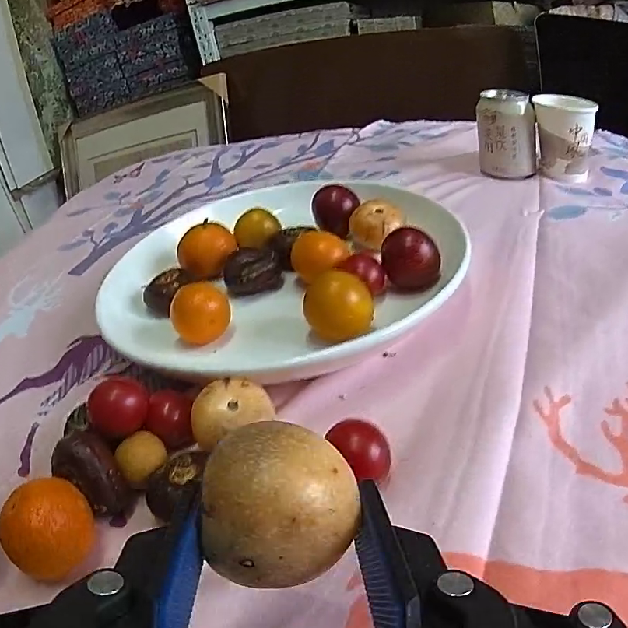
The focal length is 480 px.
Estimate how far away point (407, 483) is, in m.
0.195
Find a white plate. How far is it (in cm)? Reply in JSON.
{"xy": [279, 330], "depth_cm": 29.2}
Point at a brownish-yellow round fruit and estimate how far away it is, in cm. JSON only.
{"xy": [280, 496], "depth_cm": 10.4}
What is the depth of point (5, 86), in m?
1.206
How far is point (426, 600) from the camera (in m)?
0.075
